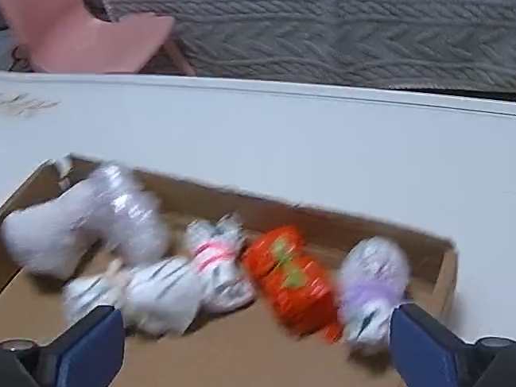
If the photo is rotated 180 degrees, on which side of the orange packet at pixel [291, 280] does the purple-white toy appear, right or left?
left
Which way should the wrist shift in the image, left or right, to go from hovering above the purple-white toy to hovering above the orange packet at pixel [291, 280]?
left
